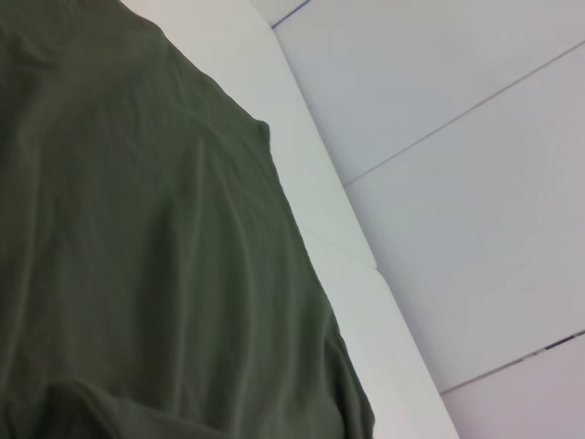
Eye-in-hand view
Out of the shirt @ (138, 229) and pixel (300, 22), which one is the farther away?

pixel (300, 22)

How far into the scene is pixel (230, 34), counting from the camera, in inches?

32.8in

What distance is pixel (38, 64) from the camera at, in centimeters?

34.2cm

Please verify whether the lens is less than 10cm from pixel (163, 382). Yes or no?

no

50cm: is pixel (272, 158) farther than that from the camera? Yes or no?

yes

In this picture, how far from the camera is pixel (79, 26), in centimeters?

42.1cm

